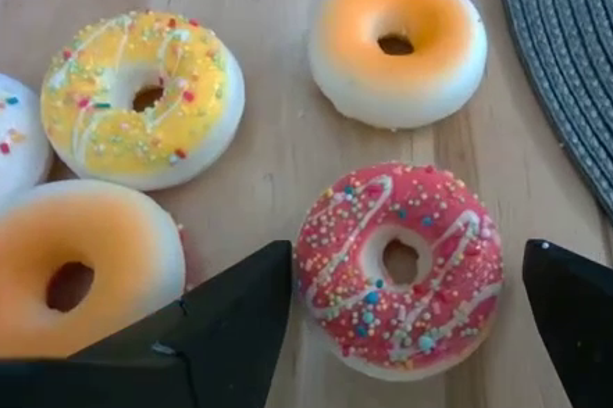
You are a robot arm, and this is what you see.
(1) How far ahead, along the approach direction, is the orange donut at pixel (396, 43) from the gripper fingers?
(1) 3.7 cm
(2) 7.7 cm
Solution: 1
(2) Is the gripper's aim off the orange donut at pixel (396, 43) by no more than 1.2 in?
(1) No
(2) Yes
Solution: 1
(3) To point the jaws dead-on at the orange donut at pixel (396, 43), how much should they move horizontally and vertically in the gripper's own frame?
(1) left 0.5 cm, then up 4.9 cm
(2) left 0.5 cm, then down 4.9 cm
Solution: 1
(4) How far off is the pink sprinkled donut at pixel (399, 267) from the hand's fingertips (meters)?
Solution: 0.008 m
